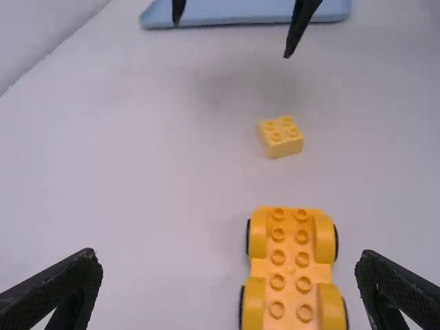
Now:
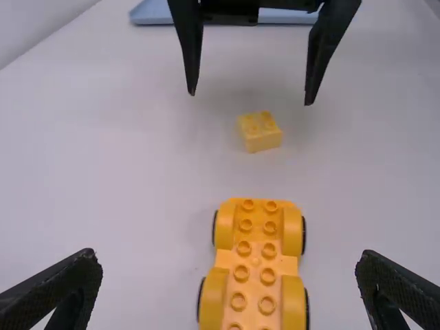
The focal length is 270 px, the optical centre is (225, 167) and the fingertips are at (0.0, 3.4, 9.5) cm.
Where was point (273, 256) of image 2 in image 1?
[306, 264]
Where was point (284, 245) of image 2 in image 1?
[317, 253]
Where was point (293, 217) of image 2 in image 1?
[324, 225]
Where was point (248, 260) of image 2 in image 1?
[283, 269]
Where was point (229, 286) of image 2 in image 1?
[267, 294]
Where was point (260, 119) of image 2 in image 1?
[282, 125]
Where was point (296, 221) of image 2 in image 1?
[328, 229]
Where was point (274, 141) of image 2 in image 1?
[297, 147]
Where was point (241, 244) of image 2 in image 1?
[275, 253]
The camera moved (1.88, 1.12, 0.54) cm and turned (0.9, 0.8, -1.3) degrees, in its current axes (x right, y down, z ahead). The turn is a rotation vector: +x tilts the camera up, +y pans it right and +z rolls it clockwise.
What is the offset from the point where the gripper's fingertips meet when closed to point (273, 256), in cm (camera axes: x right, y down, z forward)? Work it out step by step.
Match in image 1: (306, 264)
Lens distortion: small
Corrected for the turn = (306, 264) rotated by (-0.9, -0.8, 1.3) degrees = (300, 270)
Disparity in x = 300 − 273 = 27 px
Pixels from centre = 300 − 225 = 75 px
Depth = (focal length × move right − pixels from centre × move ahead) ÷ disparity = (270 × 1.88 − 75 × 0.54) ÷ 27 = (507.6 − 40.5) ÷ 27 = 467.1 ÷ 27 = 17.3 cm
Right of the camera = (x − centre x) × depth ÷ focal length = (273 − 225) × 17.3 ÷ 270 = 3.1 cm
Down from the camera = (y − centre y) × depth ÷ focal length = (256 − 167) × 17.3 ÷ 270 = 5.7 cm
From the fingertips = (right, down, depth) − fingertips = (3.1, 5.7, 17.3) − (0.0, 3.4, 9.5) = (3.1, 2.3, 7.8) cm
Is that point where the fingertips would close? no
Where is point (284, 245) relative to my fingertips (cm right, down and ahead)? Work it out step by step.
Match in image 1: (317, 253)
Lens distortion: small
Corrected for the turn = (317, 253) rotated by (-0.9, -0.8, 1.3) degrees = (311, 259)
Disparity in x = 311 − 284 = 27 px
Pixels from centre = 311 − 225 = 86 px
Depth = (focal length × move right − pixels from centre × move ahead) ÷ disparity = (270 × 1.88 − 86 × 0.54) ÷ 27 = (507.6 − 46.44) ÷ 27 = 461.16 ÷ 27 = 17.1 cm
Right of the camera = (x − centre x) × depth ÷ focal length = (284 − 225) × 17.1 ÷ 270 = 3.7 cm
Down from the camera = (y − centre y) × depth ÷ focal length = (245 − 167) × 17.1 ÷ 270 = 4.9 cm
From the fingertips = (right, down, depth) − fingertips = (3.7, 4.9, 17.1) − (0.0, 3.4, 9.5) = (3.7, 1.5, 7.6) cm
Is that point where the fingertips would close? no
